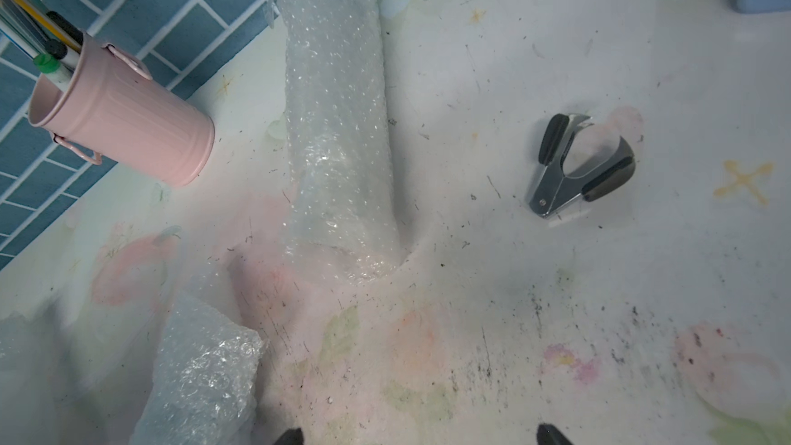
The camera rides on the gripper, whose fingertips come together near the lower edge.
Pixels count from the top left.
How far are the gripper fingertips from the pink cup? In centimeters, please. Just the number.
38.4
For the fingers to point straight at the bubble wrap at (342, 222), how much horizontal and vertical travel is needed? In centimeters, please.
left 4.3, up 2.6
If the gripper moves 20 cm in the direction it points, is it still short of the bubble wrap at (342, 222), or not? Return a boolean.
false
